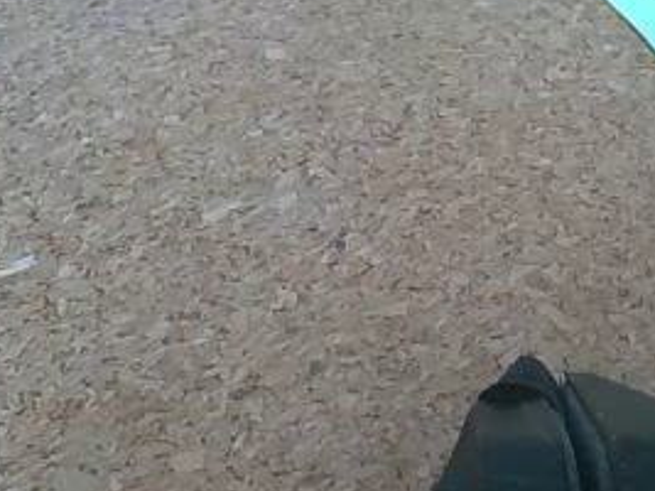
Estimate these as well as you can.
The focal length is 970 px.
<question>From where this photo was taken, how far away is pixel (33, 30), in meters?</question>
<answer>0.161 m</answer>
<question>Depth check: is pixel (364, 462) in front of pixel (585, 224) from the camera's point of view? Reply YES or NO.</question>
<answer>YES</answer>
<question>what is distance of pixel (418, 65) to the camera
Use meters.</question>
<answer>0.151 m</answer>
<question>Distance of pixel (298, 50) from the lens, in meters?</question>
<answer>0.155 m</answer>
